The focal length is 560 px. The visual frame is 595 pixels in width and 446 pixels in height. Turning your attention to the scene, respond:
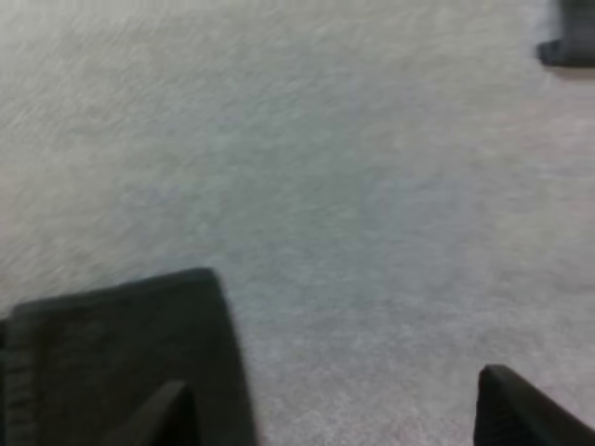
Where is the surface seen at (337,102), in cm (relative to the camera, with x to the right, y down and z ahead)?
(1.5, -7.4, 32.3)

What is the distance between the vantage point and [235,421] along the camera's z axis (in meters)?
0.257

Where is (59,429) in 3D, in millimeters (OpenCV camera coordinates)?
(-108, 84, 245)

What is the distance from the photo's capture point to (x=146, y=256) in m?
0.274

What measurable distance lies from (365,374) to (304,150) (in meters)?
0.123

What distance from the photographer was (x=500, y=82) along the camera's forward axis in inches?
13.69

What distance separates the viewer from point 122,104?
0.296 metres

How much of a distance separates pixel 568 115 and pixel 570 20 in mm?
61

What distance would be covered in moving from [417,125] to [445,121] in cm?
1.8

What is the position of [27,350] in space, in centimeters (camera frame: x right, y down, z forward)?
(-12.6, 5.2, 25.3)

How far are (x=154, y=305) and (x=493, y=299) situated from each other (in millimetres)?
171

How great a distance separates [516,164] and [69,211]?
24.5 centimetres

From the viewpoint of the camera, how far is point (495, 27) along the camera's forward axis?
355 millimetres

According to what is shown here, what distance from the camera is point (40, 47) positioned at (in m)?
0.297

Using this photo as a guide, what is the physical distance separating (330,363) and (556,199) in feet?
0.543

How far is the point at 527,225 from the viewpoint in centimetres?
31.8

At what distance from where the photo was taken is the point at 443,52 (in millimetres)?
346

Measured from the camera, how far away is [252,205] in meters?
0.295
